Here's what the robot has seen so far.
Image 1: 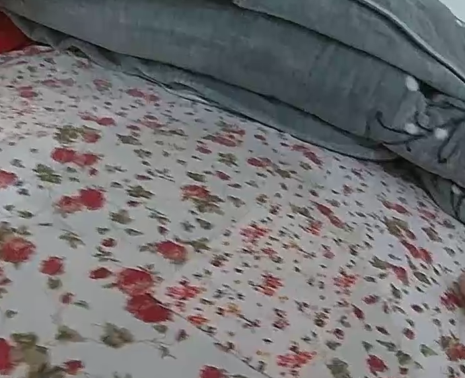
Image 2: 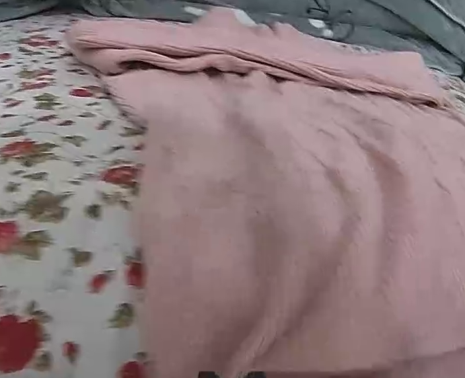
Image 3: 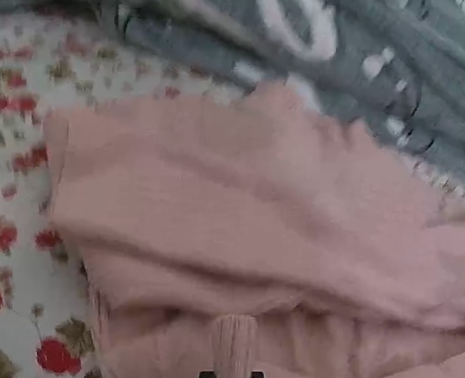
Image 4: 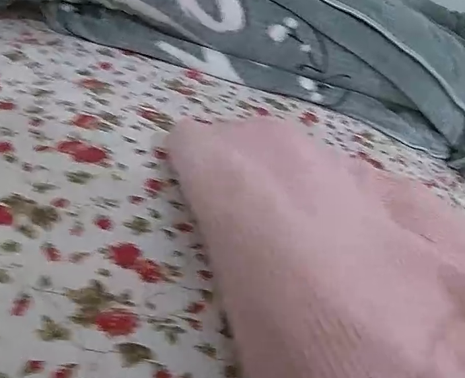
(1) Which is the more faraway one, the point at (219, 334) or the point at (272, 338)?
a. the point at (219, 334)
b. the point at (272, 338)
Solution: a. the point at (219, 334)
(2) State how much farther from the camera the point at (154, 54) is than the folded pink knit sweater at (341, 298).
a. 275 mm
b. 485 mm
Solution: a. 275 mm
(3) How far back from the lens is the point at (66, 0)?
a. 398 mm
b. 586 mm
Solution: a. 398 mm
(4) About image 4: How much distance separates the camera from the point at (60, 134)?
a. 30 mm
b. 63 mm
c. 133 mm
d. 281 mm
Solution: d. 281 mm
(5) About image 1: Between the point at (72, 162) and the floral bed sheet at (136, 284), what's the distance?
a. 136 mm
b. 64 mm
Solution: a. 136 mm
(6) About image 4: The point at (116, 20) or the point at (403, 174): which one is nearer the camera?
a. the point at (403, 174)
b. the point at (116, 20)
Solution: b. the point at (116, 20)
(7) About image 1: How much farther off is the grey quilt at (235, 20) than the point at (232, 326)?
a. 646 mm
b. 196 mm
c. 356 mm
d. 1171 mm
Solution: b. 196 mm
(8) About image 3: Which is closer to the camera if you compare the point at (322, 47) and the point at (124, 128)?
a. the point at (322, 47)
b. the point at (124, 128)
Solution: b. the point at (124, 128)
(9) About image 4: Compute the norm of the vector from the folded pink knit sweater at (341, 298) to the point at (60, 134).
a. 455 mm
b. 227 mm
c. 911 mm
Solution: b. 227 mm
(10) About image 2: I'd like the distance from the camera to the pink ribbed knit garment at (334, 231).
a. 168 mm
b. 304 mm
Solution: a. 168 mm
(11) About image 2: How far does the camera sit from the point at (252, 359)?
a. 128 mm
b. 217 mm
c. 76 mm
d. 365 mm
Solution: a. 128 mm
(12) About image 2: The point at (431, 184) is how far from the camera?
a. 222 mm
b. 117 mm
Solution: a. 222 mm
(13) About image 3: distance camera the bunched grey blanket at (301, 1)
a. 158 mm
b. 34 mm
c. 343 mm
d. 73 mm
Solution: c. 343 mm
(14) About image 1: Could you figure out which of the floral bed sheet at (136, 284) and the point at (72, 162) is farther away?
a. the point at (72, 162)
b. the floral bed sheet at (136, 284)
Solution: a. the point at (72, 162)
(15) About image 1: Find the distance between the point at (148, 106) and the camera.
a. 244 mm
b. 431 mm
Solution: b. 431 mm
